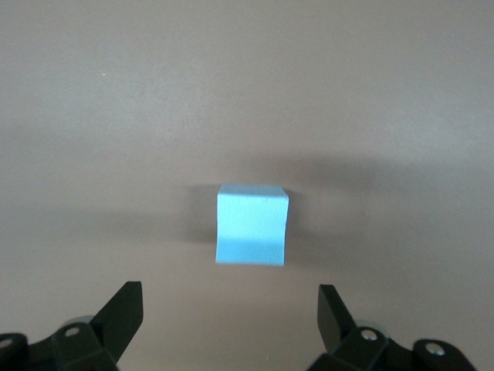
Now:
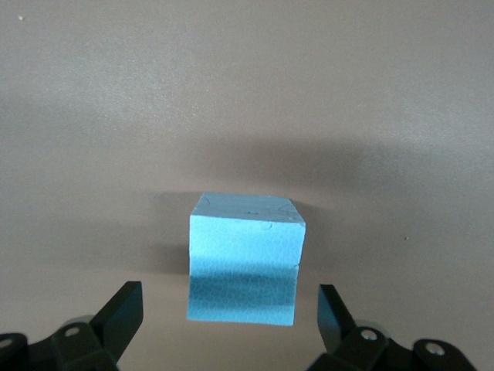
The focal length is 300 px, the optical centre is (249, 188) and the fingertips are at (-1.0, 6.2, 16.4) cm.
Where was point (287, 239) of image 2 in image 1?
[277, 208]
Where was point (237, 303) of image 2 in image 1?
[247, 252]
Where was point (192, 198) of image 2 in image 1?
[215, 188]
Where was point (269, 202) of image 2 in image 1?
[267, 188]
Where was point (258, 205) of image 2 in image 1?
[260, 189]
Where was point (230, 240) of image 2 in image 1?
[242, 210]
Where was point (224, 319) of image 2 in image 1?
[240, 262]
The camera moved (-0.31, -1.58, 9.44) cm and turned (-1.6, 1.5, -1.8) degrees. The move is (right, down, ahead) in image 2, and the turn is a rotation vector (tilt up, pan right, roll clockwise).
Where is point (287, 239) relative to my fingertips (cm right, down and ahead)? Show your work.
In image 1: (277, 208)
Lens distortion: small
Without the rotation = (277, 208) rotated by (1.6, -1.5, 1.8) degrees = (269, 200)
Shift in y = 200 − 239 = -39 px
Pixels from centre = 200 − 188 = 12 px
Depth = (focal length × move down − pixels from centre × move ahead) / shift = (300 × (-1.58) − 12 × 9.44) / (-39) = (-474 − 113.28) / (-39) = -587.28 / (-39) = 15.1 cm
Right of the camera = (x − centre x) × depth / focal length = (287 − 249) × 15.1 / 300 = 1.9 cm
Down from the camera = (y − centre y) × depth / focal length = (239 − 188) × 15.1 / 300 = 2.6 cm
Offset = (right, down, depth) − fingertips = (1.9, 2.6, 15.1) − (-1.0, 6.2, 16.4) = (2.9, -3.6, -1.3) cm
Between the fingers? no
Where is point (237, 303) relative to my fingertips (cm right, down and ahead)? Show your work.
In image 1: (247, 252)
Lens distortion: small
Without the rotation = (247, 252) rotated by (1.6, -1.5, 1.8) degrees = (237, 243)
Shift in y = 243 − 303 = -60 px
Pixels from centre = 243 − 188 = 55 px
Depth = (focal length × move down − pixels from centre × move ahead) / shift = (300 × (-1.58) − 55 × 9.44) / (-60) = (-474 − 519.2) / (-60) = -993.2 / (-60) = 16.6 cm
Right of the camera = (x − centre x) × depth / focal length = (237 − 249) × 16.6 / 300 = -0.7 cm
Down from the camera = (y − centre y) × depth / focal length = (303 − 188) × 16.6 / 300 = 6.4 cm
Offset = (right, down, depth) − fingertips = (-0.7, 6.4, 16.6) − (-1.0, 6.2, 16.4) = (0.3, 0.2, 0.2) cm
Between the fingers? yes
